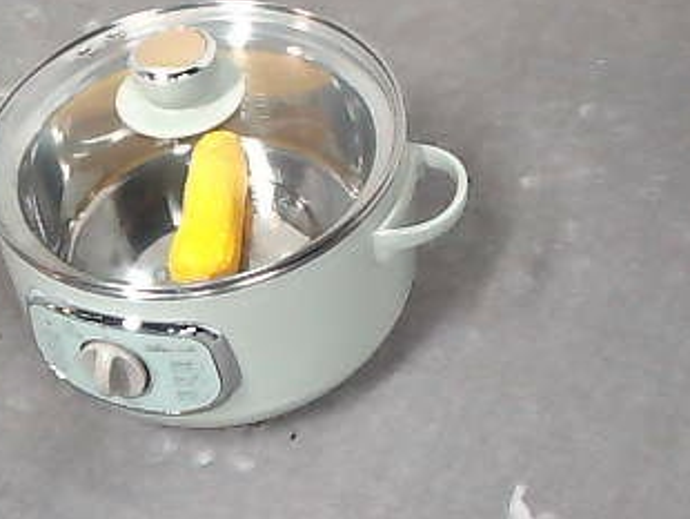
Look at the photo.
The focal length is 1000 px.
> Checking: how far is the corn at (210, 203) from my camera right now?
Depth: 598 millimeters.
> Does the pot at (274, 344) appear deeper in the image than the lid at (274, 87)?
no
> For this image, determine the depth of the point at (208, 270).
The depth is 572 millimeters.
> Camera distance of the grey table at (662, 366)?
Looks like 602 millimeters.
